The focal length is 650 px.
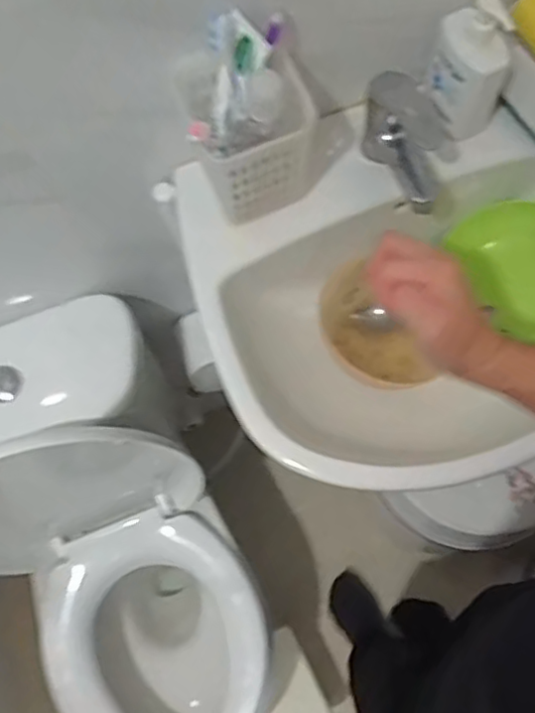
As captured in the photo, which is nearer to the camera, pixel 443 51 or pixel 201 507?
pixel 443 51

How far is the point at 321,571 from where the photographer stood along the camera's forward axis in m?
1.376

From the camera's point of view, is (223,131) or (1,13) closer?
(1,13)

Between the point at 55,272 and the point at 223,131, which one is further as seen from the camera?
the point at 55,272

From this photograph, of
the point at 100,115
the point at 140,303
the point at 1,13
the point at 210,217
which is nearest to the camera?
the point at 1,13

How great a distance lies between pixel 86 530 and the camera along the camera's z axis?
1078mm

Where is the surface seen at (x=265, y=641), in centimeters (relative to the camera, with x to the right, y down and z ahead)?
(0.0, 45.9, 101.3)

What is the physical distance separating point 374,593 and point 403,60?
1062 mm

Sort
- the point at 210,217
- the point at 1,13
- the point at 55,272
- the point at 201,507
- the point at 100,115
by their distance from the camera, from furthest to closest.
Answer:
the point at 201,507 > the point at 55,272 > the point at 210,217 > the point at 100,115 > the point at 1,13

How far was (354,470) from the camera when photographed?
1.982 feet

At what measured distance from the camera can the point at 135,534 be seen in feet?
3.571

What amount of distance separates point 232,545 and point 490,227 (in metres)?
0.644

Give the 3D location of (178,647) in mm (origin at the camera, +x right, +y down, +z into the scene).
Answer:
(-148, 498, 1084)

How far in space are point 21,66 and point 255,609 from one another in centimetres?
81.7

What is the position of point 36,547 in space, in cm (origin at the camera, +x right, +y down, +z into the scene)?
(-36.3, 30.9, 105.0)

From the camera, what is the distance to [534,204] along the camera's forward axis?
73.1cm

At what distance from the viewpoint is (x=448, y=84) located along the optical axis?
0.670 metres

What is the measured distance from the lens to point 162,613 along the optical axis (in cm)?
122.4

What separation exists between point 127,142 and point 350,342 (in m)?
0.323

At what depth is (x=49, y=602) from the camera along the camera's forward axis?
1.039 meters

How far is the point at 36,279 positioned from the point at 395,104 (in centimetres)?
48.0

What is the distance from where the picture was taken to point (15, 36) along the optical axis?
0.525 meters

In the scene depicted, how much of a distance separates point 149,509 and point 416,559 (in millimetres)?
605
